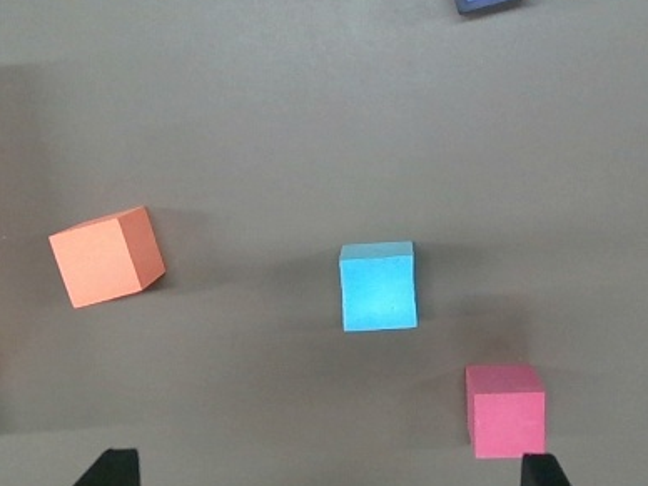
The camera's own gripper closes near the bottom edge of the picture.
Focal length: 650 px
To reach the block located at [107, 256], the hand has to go left.
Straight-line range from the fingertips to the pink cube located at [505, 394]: 0.387 metres.
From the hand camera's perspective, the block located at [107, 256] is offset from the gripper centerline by 0.005 metres up.
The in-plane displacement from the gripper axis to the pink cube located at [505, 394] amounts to 0.116 metres right and 0.109 metres down.
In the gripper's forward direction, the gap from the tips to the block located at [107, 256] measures 0.352 metres.
